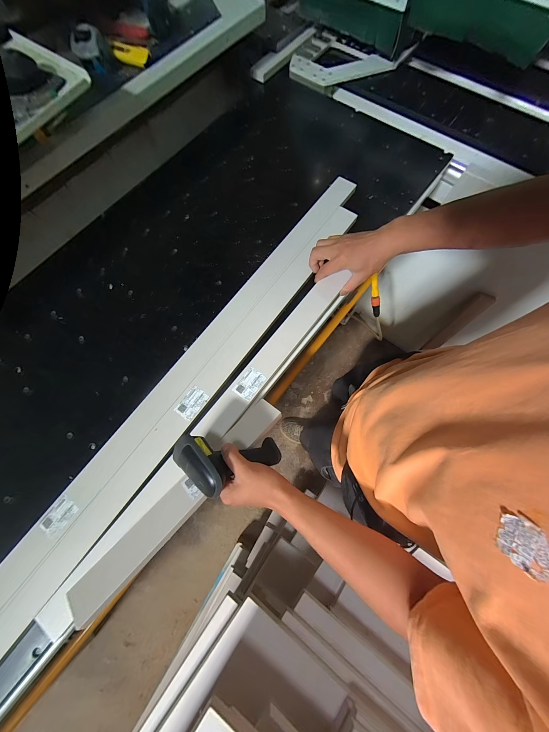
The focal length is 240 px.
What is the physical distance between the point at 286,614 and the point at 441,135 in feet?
3.964

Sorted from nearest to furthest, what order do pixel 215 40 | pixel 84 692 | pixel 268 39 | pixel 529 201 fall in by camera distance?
pixel 529 201 → pixel 215 40 → pixel 268 39 → pixel 84 692

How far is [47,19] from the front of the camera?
53.7 cm

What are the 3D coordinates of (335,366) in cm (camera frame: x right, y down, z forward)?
(37.0, 0.1, 149.2)

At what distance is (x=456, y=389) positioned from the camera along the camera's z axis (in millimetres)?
271

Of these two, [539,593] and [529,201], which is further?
[529,201]

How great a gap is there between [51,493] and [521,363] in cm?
67.9

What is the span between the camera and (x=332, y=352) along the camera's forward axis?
1509 millimetres

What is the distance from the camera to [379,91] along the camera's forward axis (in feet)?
2.375

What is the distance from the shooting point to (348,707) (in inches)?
16.15

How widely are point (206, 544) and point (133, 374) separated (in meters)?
1.167

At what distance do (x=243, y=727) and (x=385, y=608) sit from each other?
0.261 m

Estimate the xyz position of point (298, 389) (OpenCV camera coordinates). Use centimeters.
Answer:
(14.1, 13.9, 145.5)

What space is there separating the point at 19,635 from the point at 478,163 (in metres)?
1.334

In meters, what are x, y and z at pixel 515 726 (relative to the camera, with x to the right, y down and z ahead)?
(0.156, 0.234, 0.158)

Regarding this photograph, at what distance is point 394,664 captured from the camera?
0.490 m

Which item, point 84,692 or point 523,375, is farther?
point 84,692

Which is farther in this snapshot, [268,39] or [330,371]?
[330,371]

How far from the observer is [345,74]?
0.732 m

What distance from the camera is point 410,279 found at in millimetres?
947

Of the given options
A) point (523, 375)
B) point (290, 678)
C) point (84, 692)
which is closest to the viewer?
point (523, 375)

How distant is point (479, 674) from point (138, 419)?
51.3cm

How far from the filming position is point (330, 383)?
4.796 ft
